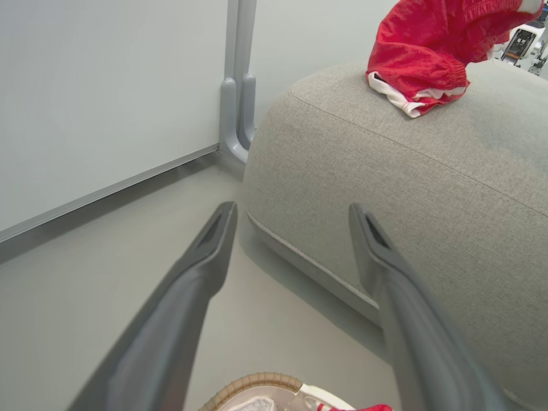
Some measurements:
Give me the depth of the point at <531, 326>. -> 26.9 cm
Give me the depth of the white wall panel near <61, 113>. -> 38.9 cm
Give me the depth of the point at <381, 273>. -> 7.6 cm
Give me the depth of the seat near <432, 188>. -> 28.5 cm
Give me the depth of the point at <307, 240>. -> 40.5 cm
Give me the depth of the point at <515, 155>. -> 28.2 cm
